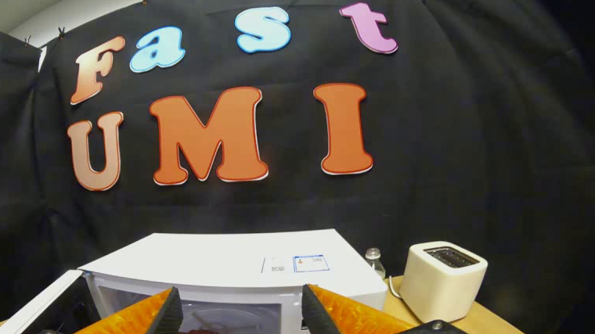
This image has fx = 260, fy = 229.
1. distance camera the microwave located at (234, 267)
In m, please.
0.294 m
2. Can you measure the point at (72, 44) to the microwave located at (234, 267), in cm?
121.1 cm
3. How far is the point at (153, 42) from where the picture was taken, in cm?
69.5 cm
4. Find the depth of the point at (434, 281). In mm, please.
386 mm
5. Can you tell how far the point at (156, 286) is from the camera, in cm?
22.6 cm
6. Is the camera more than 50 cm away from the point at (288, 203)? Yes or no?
yes
